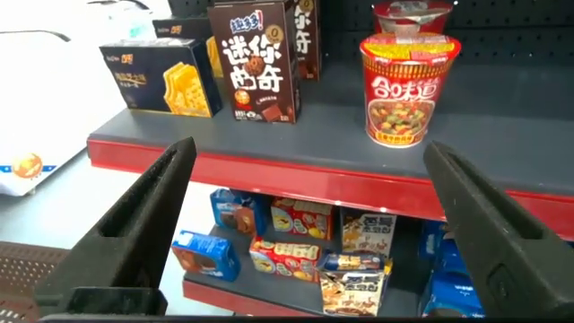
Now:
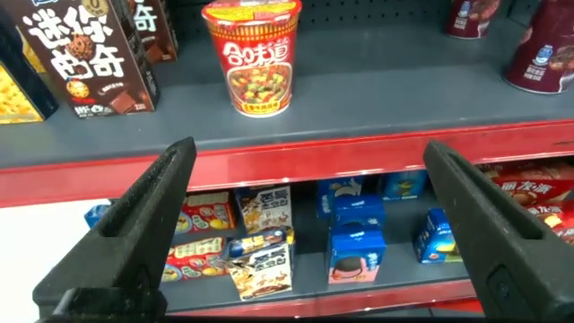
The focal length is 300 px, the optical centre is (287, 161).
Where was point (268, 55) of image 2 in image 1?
[415, 92]
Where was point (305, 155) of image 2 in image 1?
[430, 194]
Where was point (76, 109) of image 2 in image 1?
[236, 112]
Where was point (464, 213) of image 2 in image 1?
on the gripper
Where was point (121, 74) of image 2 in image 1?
[277, 90]
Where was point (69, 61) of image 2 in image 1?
[242, 75]
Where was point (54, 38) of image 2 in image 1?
[238, 57]
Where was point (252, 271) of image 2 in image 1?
[342, 288]
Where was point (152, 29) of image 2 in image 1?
[305, 51]
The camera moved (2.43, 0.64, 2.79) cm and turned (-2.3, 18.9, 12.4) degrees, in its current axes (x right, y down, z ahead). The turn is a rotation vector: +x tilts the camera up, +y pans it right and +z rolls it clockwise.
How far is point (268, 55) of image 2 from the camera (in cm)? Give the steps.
Same point in image 1: (415, 92)
Lens distortion: small
With the camera's turn undone = (415, 92) rotated by (2.3, -18.9, -12.4) degrees = (293, 70)
Shift in x = 293 − 268 = 25 px
Pixels from centre = 293 − 287 = 6 px
Depth = (focal length × move right − pixels from centre × move ahead) / shift = (300 × 2.43 − 6 × 2.79) / 25 = (729 − 16.74) / 25 = 712.26 / 25 = 28.5 cm
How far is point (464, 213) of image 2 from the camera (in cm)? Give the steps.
Same point in image 1: it moves with the camera, so can't triangulate
Depth ≈ 9.7 cm
